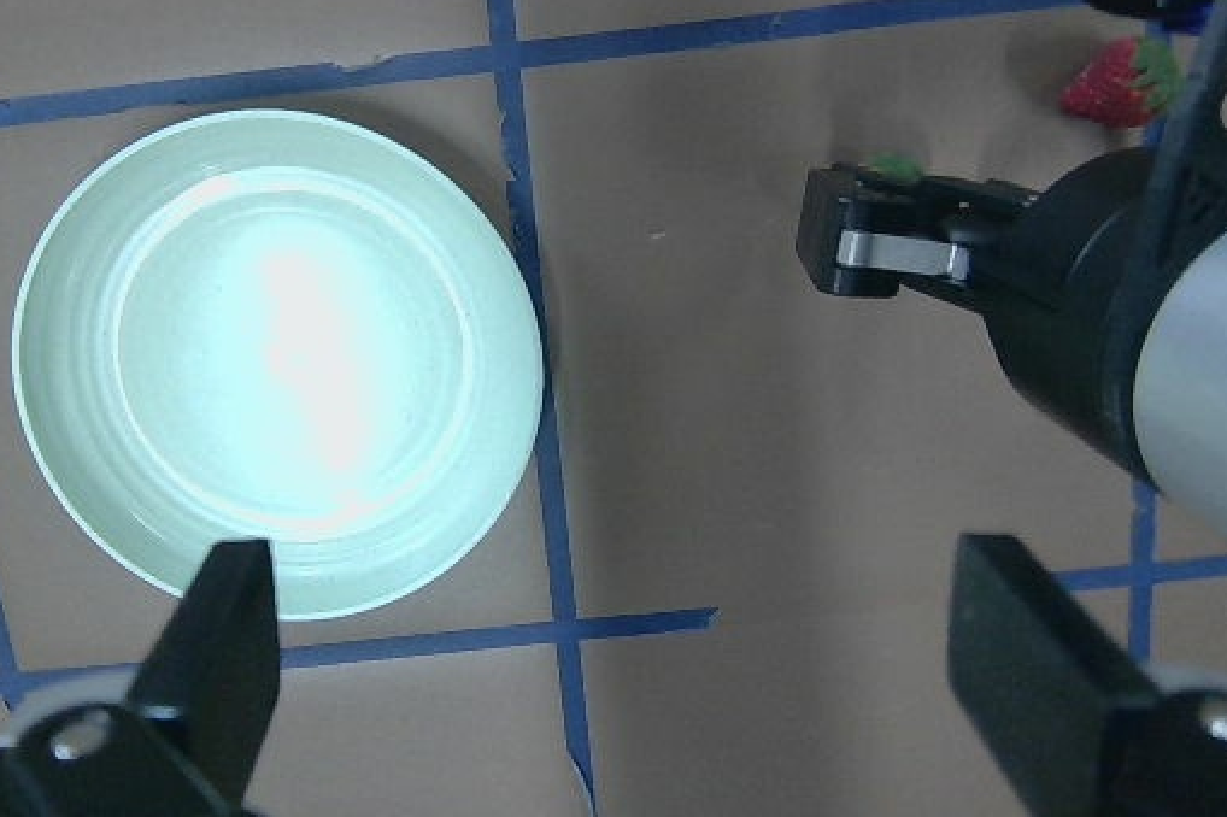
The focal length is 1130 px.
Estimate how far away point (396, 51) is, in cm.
41.5
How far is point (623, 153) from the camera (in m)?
0.423
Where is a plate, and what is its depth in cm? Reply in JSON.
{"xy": [276, 357], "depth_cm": 43.7}
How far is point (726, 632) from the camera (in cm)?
47.2
